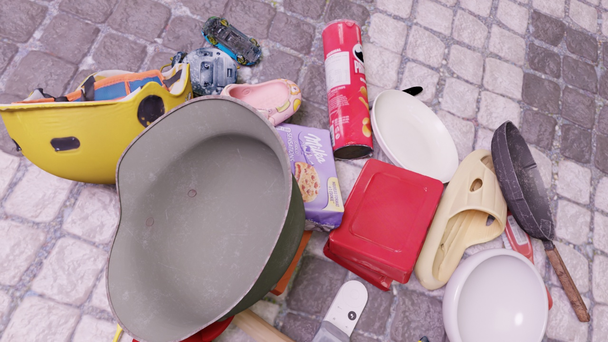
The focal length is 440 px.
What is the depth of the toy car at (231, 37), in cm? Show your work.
Opposite edges: (205, 22), (258, 59)
Actual span across the view ≈ 11.0 cm
Span in the image = √((258 - 205)² + (59 - 22)²) = 65 px
Depth = focal length × actual span / span in the image = 440 × 11.0 / 65 = 74.5 cm
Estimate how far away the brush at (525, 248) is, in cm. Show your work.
Opposite edges: (508, 211), (550, 309)
Actual span across the view ≈ 17.4 cm
Span in the image = √((550 - 508)² + (309 - 211)²) = 107 px
Depth = focal length × actual span / span in the image = 440 × 17.4 / 107 = 71.6 cm
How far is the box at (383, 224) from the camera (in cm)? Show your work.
Opposite edges: (404, 168), (361, 277)
Actual span across the view ≈ 17.2 cm
Span in the image = √((404 - 361)² + (277 - 168)²) = 117 px
Depth = focal length × actual span / span in the image = 440 × 17.2 / 117 = 64.7 cm
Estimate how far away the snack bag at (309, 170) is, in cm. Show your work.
Opposite edges: (299, 125), (330, 230)
Actual span across the view ≈ 16.3 cm
Span in the image = √((330 - 299)² + (230 - 125)²) = 109 px
Depth = focal length × actual span / span in the image = 440 × 16.3 / 109 = 65.8 cm
